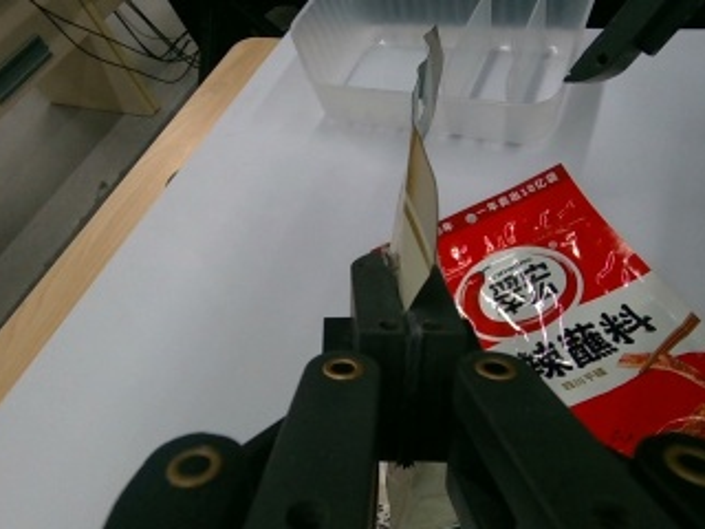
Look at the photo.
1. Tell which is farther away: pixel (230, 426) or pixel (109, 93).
Pixel (109, 93)
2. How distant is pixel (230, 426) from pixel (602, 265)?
0.272 m
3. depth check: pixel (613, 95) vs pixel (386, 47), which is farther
Pixel (386, 47)
